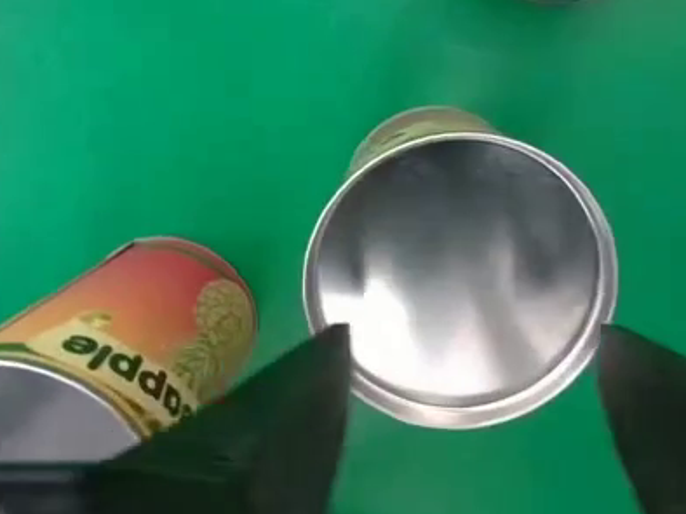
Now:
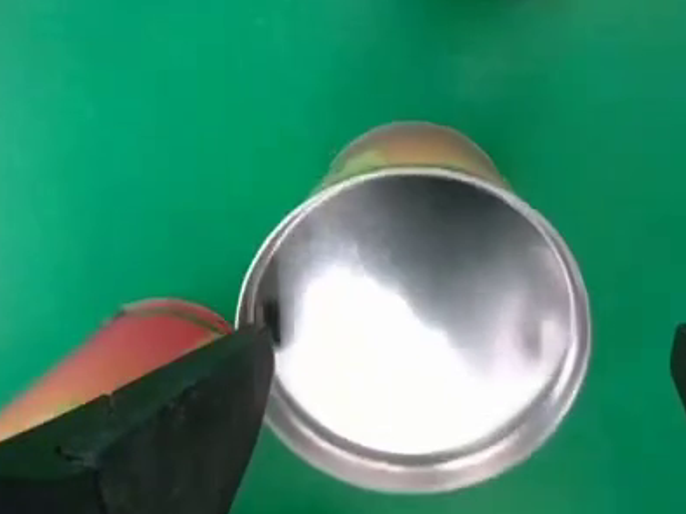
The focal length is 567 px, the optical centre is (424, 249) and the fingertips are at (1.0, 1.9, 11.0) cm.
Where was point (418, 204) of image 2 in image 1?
[469, 164]
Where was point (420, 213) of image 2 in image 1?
[469, 172]
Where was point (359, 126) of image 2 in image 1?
[394, 101]
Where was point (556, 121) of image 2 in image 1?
[575, 124]
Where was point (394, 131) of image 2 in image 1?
[429, 109]
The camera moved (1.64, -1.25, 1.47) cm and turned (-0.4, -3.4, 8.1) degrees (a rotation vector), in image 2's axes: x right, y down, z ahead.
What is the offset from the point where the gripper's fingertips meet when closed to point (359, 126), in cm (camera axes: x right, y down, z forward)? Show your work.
In image 1: (394, 101)
Lens distortion: small
Without the rotation = (394, 101) rotated by (0.4, 3.4, -8.1) degrees = (407, 100)
Disparity in x = 407 - 359 = 48 px
Pixels from centre = 407 - 424 = -17 px
Depth = (focal length * move right - pixels from centre * move ahead) / disparity = (567 * 1.64 - (-17) * 1.47) / 48 = (929.88 - (-24.99)) / 48 = 954.87 / 48 = 19.9 cm
Right of the camera = (x - centre x) * depth / focal length = (359 - 424) * 19.9 / 567 = -2.3 cm
Down from the camera = (y - centre y) * depth / focal length = (126 - 249) * 19.9 / 567 = -4.3 cm
From the fingertips = (right, down, depth) - fingertips = (-2.3, -4.3, 19.9) - (1.0, 1.9, 11.0) = (-3.3, -6.2, 8.9) cm
Between the fingers? no
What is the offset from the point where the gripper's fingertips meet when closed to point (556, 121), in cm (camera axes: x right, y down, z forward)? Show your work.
In image 1: (575, 124)
Lens distortion: small
Without the rotation = (575, 124) rotated by (0.4, 3.4, -8.1) degrees = (592, 95)
Disparity in x = 592 - 556 = 36 px
Pixels from centre = 592 - 424 = 168 px
Depth = (focal length * move right - pixels from centre * move ahead) / disparity = (567 * 1.64 - 168 * 1.47) / 36 = (929.88 - 246.96) / 36 = 682.92 / 36 = 19.0 cm
Right of the camera = (x - centre x) * depth / focal length = (556 - 424) * 19.0 / 567 = 4.4 cm
Down from the camera = (y - centre y) * depth / focal length = (121 - 249) * 19.0 / 567 = -4.3 cm
From the fingertips = (right, down, depth) - fingertips = (4.4, -4.3, 19.0) - (1.0, 1.9, 11.0) = (3.4, -6.2, 8.0) cm
Between the fingers? no
